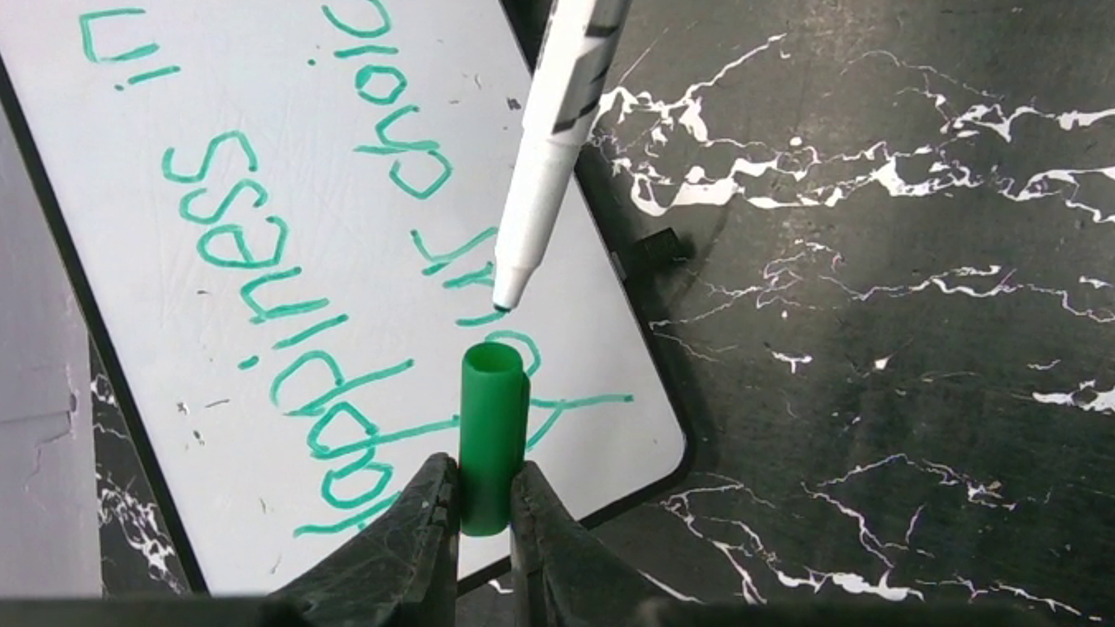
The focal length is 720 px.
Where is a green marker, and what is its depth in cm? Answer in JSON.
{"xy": [495, 388], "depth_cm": 12.4}
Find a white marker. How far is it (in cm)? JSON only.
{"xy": [535, 215], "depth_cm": 10.8}
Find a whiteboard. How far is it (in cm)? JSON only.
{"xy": [272, 129], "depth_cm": 27.7}
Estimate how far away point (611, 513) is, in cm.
29.6
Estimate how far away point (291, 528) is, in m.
0.25
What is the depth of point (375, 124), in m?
0.29
